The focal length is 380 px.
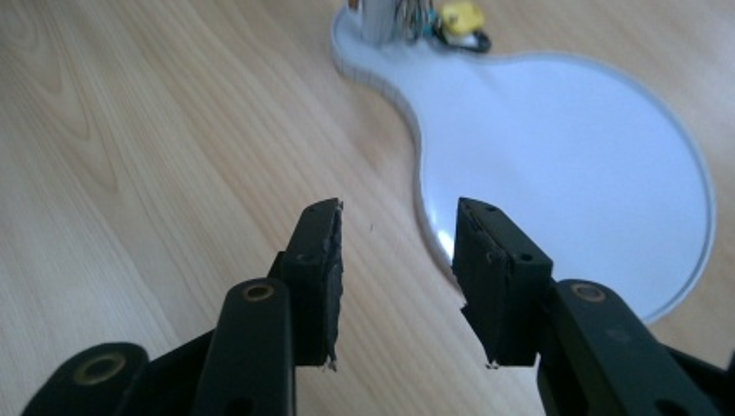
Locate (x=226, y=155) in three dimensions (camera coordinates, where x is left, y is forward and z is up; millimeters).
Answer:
(84, 226, 31)

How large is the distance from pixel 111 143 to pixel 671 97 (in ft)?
1.17

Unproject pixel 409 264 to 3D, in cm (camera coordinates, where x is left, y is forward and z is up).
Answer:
(-2.4, 21.2, -3.2)

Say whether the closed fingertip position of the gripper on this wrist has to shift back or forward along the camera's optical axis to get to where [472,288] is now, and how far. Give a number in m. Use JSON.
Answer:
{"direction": "back", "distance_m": 0.022}

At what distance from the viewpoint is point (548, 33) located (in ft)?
0.84

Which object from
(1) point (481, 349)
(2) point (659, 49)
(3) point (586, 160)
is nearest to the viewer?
(1) point (481, 349)

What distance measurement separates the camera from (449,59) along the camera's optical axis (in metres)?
0.24

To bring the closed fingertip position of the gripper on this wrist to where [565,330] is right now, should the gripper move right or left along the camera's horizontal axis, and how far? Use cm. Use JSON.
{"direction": "right", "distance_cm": 2.5}

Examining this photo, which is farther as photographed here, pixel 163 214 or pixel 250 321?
pixel 163 214

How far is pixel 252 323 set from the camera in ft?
0.20

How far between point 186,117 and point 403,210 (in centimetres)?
14.5

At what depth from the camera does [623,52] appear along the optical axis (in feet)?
0.84

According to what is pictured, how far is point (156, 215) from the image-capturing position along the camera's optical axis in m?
0.21

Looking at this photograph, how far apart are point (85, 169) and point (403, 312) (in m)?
0.20

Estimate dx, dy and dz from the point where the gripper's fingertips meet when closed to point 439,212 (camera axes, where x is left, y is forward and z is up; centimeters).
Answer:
(-3.1, 9.5, 0.4)

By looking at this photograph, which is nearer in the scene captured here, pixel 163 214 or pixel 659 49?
pixel 163 214

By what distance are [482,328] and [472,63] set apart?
19.6 centimetres

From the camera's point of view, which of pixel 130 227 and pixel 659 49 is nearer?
pixel 130 227

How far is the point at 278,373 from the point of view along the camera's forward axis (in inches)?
2.04

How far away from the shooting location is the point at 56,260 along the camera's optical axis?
0.21 m

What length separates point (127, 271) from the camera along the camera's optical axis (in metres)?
0.21

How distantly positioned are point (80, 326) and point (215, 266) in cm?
7.5

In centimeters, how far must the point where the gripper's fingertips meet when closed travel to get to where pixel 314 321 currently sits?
4.5

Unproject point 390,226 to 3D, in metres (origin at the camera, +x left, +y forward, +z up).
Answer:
(-0.014, 0.218, -0.011)

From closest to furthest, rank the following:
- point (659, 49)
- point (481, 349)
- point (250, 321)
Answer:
point (250, 321) → point (481, 349) → point (659, 49)

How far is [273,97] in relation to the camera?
237 millimetres

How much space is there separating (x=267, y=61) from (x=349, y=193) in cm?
10.4
